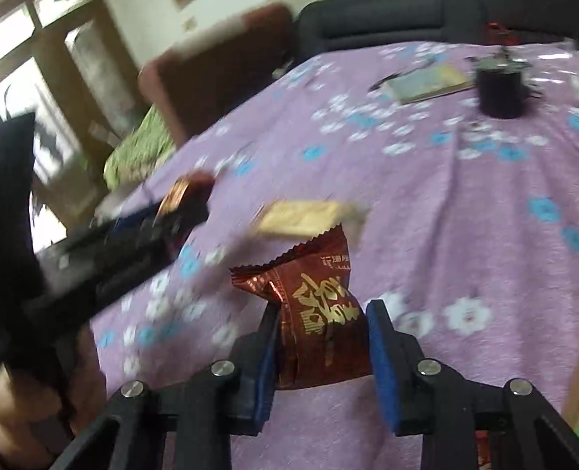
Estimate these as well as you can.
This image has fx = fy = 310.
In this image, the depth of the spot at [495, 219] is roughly 17.1 cm.
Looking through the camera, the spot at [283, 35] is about 149.0 cm away.
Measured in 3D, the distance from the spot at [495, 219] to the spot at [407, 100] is 22.3 cm.
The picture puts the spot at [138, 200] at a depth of 40.4 cm.
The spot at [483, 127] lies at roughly 24.5 cm from the camera.
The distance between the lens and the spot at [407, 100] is 33.1 cm.
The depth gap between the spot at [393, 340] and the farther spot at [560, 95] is 14.4 cm.
